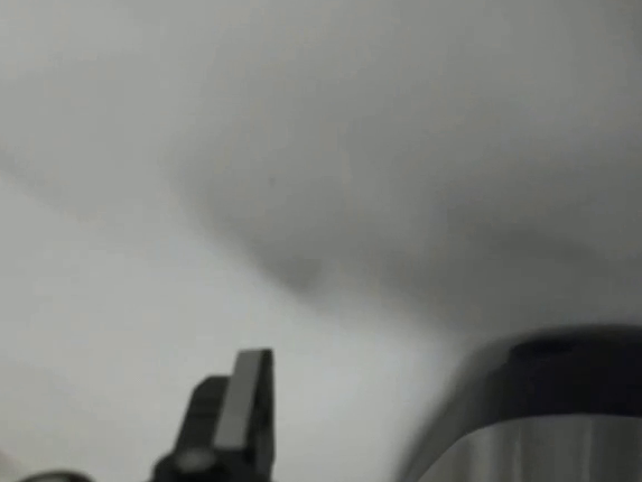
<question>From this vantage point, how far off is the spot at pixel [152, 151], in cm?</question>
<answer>Relative to the camera, the spot at pixel [152, 151] sits at a depth of 15.8 cm.</answer>
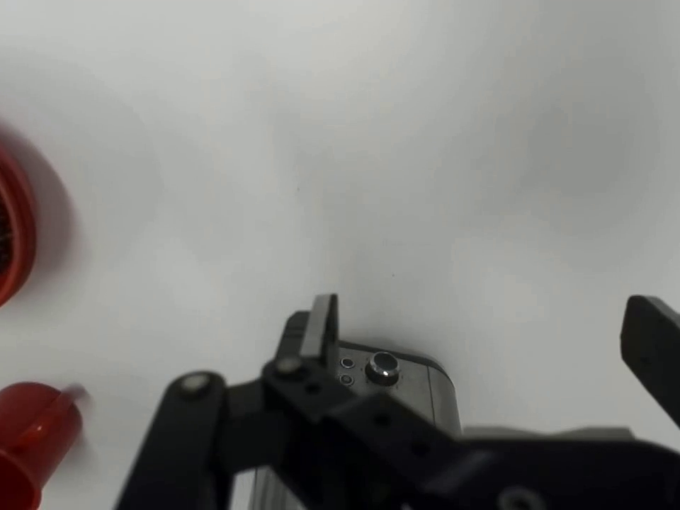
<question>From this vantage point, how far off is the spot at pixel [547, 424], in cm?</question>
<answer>Relative to the camera, the spot at pixel [547, 424] sits at a depth of 47.2 cm.</answer>
